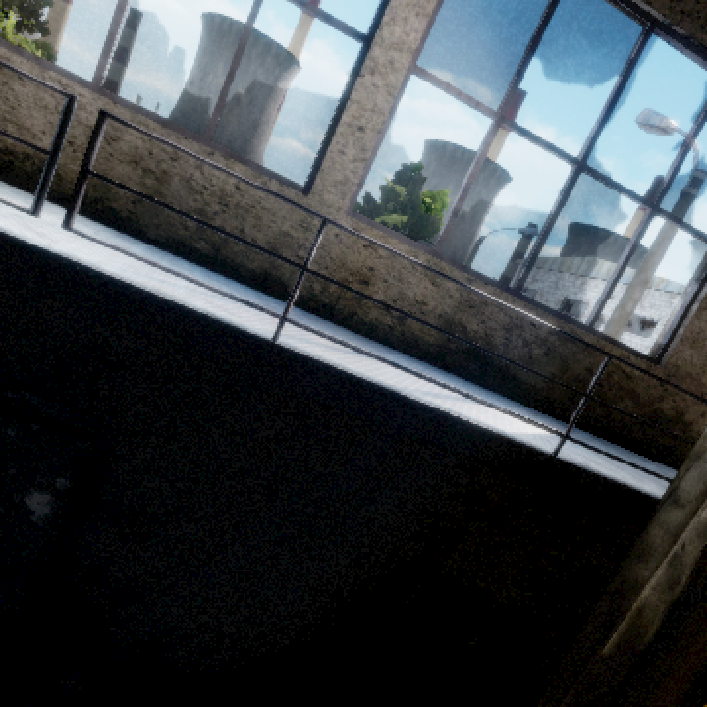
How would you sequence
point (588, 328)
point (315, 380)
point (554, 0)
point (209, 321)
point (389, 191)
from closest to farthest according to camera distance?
point (209, 321) → point (315, 380) → point (554, 0) → point (588, 328) → point (389, 191)

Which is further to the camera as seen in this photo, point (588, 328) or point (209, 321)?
point (588, 328)

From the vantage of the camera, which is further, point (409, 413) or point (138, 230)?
point (138, 230)

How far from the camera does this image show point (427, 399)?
3680 mm

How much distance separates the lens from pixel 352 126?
5.54 m

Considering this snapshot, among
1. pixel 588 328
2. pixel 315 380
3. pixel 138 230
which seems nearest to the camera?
pixel 315 380

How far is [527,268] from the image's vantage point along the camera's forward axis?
20.6 ft

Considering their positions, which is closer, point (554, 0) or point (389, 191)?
point (554, 0)

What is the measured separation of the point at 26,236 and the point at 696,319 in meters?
6.33

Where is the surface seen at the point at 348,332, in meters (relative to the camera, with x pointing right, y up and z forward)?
(-0.06, 0.16, 5.65)

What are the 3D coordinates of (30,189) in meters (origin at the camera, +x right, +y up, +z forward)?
(-2.59, 1.29, 5.04)

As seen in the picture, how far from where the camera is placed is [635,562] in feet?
12.6

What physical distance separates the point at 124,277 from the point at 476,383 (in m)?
4.07

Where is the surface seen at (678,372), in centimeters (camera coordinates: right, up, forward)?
(341, -23, 686)

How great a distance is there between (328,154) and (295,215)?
0.57 m

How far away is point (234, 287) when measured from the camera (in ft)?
16.5

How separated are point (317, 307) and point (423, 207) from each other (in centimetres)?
1701

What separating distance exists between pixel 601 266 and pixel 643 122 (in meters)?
29.0

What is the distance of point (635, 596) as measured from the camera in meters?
3.75

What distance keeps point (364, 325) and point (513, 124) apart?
2.20 meters

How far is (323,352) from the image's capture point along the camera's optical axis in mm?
3658

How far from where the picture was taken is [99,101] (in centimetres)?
504

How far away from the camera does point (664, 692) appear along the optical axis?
364cm
